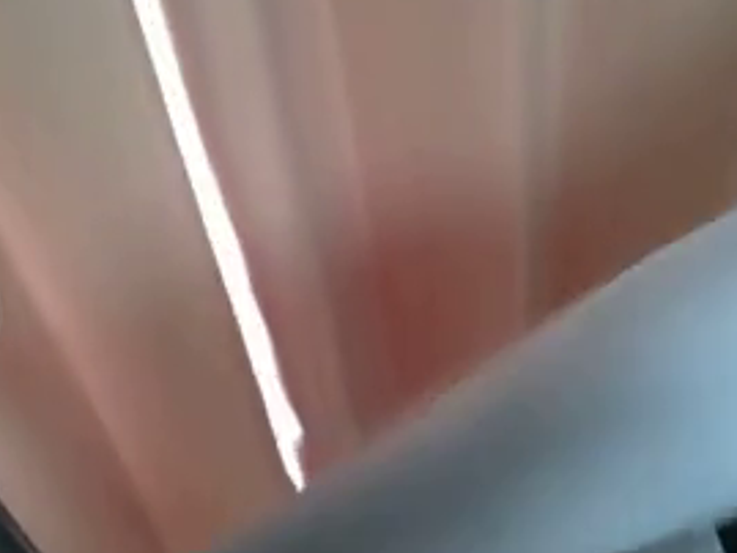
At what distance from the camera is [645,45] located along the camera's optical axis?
1.842ft

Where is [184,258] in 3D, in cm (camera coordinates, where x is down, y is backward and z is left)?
(-1.1, -53.7, 11.4)

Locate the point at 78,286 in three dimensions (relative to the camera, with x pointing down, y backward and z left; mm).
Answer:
(5, -543, 184)

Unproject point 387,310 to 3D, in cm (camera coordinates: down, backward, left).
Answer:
(2.5, -65.4, -1.1)

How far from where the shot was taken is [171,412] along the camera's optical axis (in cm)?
65.4

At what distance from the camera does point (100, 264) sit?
0.530 meters

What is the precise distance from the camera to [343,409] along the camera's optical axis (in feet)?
2.338

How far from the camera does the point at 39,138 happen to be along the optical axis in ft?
1.517

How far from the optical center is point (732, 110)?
24.96 inches

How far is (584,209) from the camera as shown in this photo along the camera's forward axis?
0.651 meters

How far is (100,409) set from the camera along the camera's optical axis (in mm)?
644

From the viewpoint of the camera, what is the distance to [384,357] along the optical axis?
0.688 meters
